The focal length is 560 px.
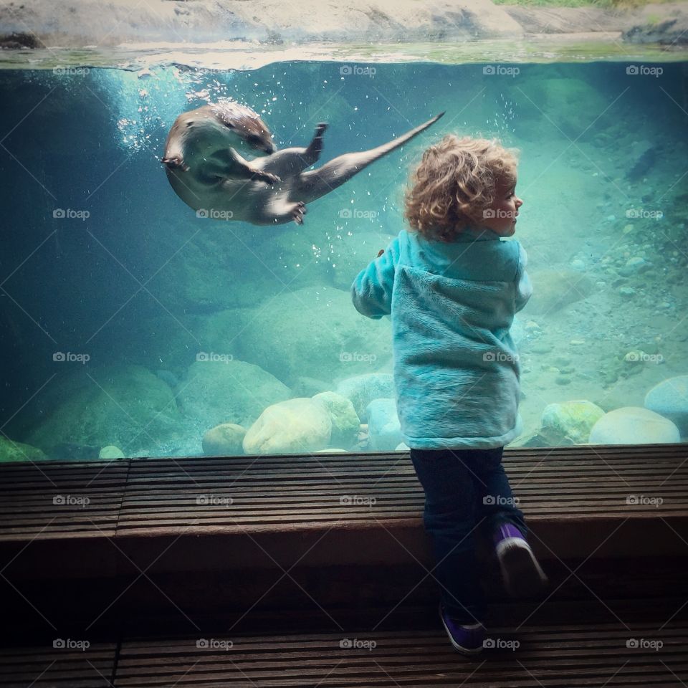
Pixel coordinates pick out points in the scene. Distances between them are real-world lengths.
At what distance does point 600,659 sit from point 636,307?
5.01m

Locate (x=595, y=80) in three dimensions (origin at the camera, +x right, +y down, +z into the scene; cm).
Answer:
(305, -319, 680)

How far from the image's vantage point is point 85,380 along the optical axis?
5980 mm

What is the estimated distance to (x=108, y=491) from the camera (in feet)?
6.81

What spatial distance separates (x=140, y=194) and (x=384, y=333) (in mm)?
3802

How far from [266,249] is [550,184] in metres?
3.57

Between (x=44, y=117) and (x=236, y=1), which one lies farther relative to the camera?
(x=44, y=117)

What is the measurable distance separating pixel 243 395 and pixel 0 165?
131 inches

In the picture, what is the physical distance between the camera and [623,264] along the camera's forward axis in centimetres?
639

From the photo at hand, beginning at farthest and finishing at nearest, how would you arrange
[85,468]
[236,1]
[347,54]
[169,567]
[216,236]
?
1. [216,236]
2. [347,54]
3. [236,1]
4. [85,468]
5. [169,567]

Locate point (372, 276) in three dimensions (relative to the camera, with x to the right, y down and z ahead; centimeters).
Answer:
(10, -23, 195)

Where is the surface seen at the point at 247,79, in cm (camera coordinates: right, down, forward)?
(-94, -258, 548)

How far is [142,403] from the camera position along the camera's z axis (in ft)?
18.3

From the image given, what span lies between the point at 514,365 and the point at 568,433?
8.98 feet

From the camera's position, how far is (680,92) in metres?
4.88

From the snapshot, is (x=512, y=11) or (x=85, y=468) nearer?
(x=85, y=468)

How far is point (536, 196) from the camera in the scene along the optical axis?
6711mm

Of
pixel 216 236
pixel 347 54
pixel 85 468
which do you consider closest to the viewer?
pixel 85 468

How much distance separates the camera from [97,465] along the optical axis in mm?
2279

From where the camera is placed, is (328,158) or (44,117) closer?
(44,117)

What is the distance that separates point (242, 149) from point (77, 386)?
436 cm

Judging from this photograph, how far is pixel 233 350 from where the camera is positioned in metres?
7.09

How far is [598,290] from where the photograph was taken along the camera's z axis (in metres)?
6.23
